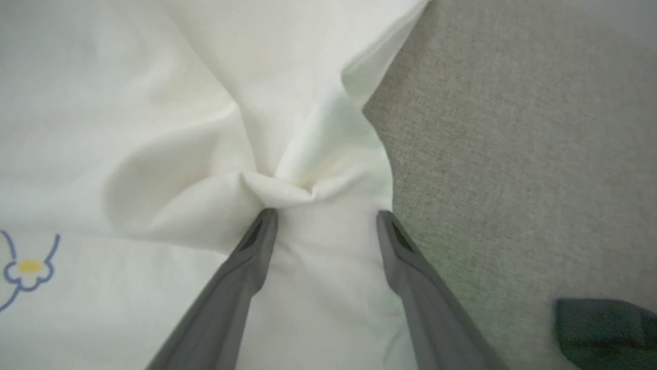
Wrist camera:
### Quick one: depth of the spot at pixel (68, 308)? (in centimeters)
approx. 9.1 centimeters

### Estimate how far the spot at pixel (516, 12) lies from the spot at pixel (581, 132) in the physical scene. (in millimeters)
approx. 81 millimeters

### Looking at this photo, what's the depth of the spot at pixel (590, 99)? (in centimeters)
approx. 14.1 centimeters

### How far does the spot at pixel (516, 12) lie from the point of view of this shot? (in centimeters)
approx. 14.7 centimeters

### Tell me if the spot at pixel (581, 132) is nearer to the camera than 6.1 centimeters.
no

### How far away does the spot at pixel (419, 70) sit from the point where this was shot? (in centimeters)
approx. 13.3 centimeters

